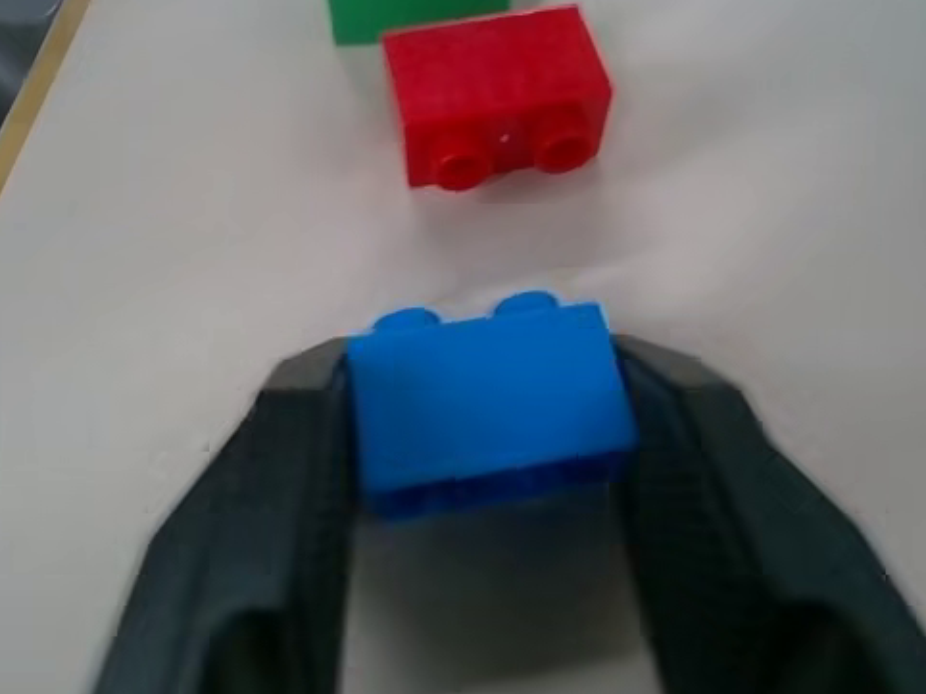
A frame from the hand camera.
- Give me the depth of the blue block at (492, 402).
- 3.3 in
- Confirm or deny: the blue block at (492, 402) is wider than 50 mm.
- no
